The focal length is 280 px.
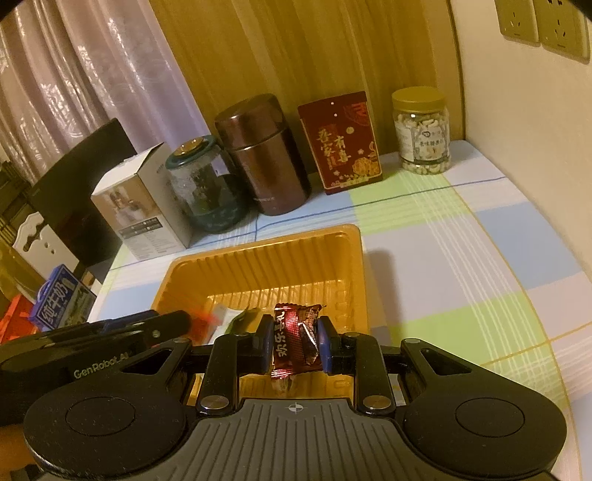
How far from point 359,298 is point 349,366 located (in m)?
0.16

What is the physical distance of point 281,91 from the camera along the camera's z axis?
0.43m

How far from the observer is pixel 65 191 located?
1.938 feet

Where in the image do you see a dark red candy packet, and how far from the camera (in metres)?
(295, 338), 0.133 metres

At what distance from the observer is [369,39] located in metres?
0.36

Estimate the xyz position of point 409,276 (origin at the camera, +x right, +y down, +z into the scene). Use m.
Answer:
(0.137, 0.025, 0.318)

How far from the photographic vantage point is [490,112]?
1.165ft

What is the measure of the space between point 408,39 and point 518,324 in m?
0.48

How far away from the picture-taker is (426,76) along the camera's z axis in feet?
1.31

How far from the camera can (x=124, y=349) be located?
0.402 ft

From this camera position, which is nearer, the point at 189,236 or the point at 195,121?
the point at 189,236

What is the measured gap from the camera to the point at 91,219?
676 millimetres

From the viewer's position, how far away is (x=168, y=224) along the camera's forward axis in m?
0.46

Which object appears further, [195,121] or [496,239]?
[195,121]

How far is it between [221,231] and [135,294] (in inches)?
8.31

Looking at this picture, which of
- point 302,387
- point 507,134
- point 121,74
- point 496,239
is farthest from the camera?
point 121,74

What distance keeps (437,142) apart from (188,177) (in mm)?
417

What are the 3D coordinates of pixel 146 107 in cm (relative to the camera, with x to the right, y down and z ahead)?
(-78.2, -77.2, 112.8)
